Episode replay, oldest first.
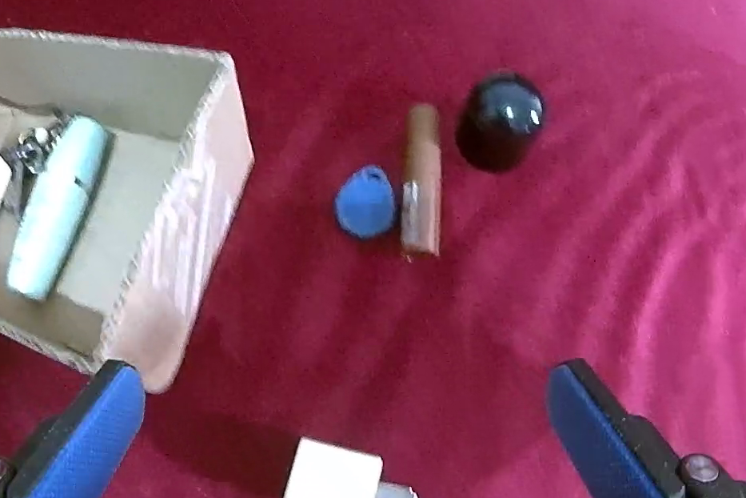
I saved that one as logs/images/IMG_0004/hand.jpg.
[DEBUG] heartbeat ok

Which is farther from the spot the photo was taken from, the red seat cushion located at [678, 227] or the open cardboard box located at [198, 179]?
the red seat cushion
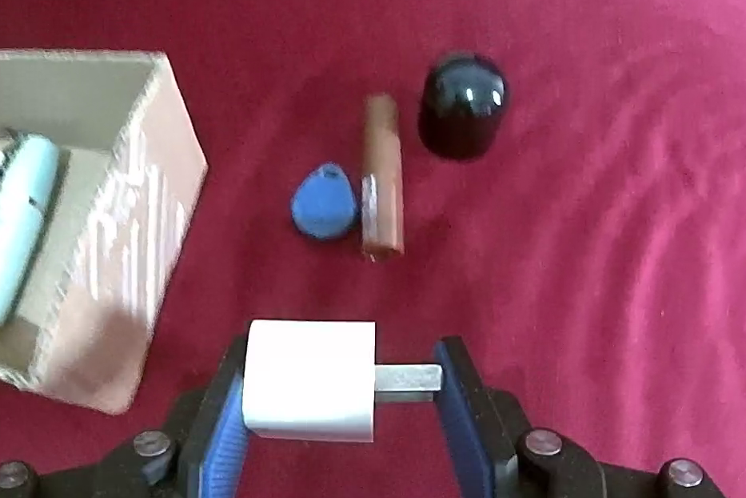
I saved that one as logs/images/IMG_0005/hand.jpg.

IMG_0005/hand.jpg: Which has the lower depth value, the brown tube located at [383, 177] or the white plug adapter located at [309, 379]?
the white plug adapter
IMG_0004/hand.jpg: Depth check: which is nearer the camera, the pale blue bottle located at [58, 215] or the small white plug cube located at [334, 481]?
the small white plug cube
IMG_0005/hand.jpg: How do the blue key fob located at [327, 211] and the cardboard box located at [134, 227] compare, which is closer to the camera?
the cardboard box
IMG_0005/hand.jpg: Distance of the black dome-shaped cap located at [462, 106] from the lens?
197 millimeters
